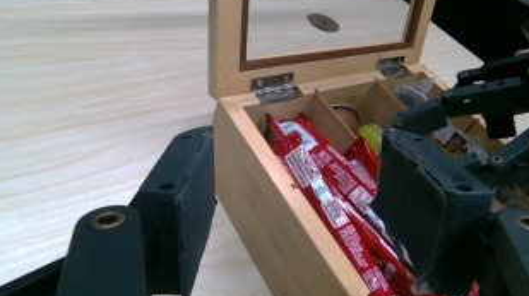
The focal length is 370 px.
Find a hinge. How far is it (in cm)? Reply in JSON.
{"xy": [276, 89], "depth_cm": 27.4}
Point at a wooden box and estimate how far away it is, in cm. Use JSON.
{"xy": [273, 50], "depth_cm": 27.0}
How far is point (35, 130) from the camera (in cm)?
27.9
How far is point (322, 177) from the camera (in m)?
0.22
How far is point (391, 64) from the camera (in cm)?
34.5
